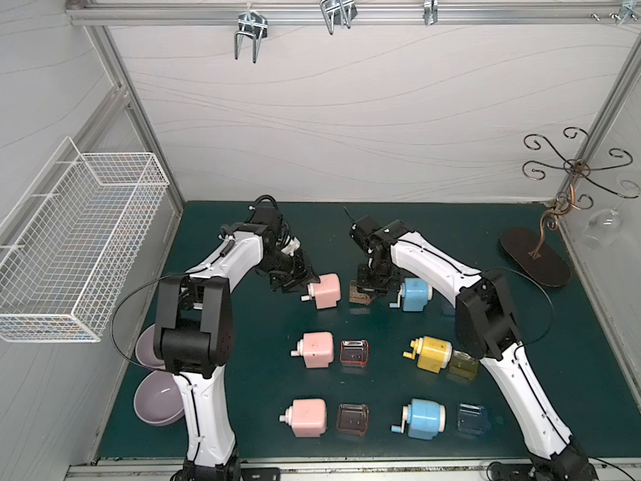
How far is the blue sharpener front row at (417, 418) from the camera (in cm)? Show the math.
Opposite edges: (417, 397), (417, 439)
Actual span ≈ 8.0 cm
Apparent span = 439 - 397 = 42 px
Focal length ≈ 400 px
Depth = focal length × actual span / apparent span = 400 × 8.0 / 42 = 76.2 cm
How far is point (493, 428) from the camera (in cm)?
82.1
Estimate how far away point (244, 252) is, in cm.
67.1
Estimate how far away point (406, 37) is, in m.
0.88
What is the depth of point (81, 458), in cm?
81.1
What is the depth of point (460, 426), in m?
0.82
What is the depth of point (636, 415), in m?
0.85
